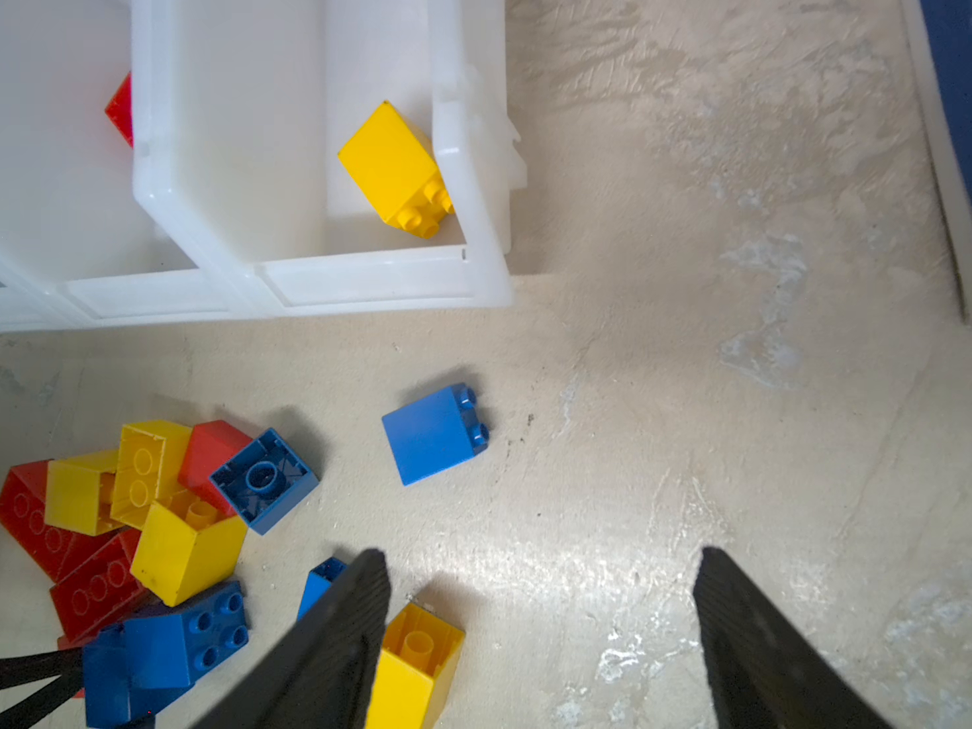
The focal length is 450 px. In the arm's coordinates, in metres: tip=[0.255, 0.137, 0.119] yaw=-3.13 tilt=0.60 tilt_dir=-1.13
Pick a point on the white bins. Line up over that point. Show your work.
White bins: at (361, 279)
Spot straight below the gripper: (604, 466)
Error right in the picture ~ -0.091 m
Error up in the picture ~ 0.075 m
Picture right, in the arm's axes = (cos(yaw), sin(yaw)) = (cos(-3.13), sin(-3.13)) = (-1.000, -0.012)
Picture up, in the arm's axes = (-sin(yaw), cos(yaw)) = (0.012, -1.000)
Move = error right * picture right + error up * picture up = -0.091 * (-1.000, -0.012) + 0.075 * (0.012, -1.000) = (0.092, -0.074) m
Target = tip + move = (0.255, 0.137) + (0.092, -0.074) = (0.347, 0.063) m
Distance to move = sqrt(0.092**2 + (-0.074)**2) = 0.118 m
Lined up before moving (within 0.02 m)? 0.118 >= 0.02, so no
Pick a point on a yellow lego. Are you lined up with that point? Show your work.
Yellow lego: at (392, 168)
Spot straight below the gripper: (604, 466)
Error right in the picture ~ -0.081 m
Error up in the picture ~ 0.119 m
Picture right, in the arm's axes = (cos(yaw), sin(yaw)) = (cos(-3.13), sin(-3.13)) = (-1.000, -0.012)
Picture up, in the arm's axes = (-sin(yaw), cos(yaw)) = (0.012, -1.000)
Move = error right * picture right + error up * picture up = -0.081 * (-1.000, -0.012) + 0.119 * (0.012, -1.000) = (0.082, -0.118) m
Target = tip + move = (0.255, 0.137) + (0.082, -0.118) = (0.337, 0.019) m
Distance to move = sqrt(0.082**2 + (-0.118)**2) = 0.144 m
Lined up (within 0.02 m)? 0.144 >= 0.02, so no
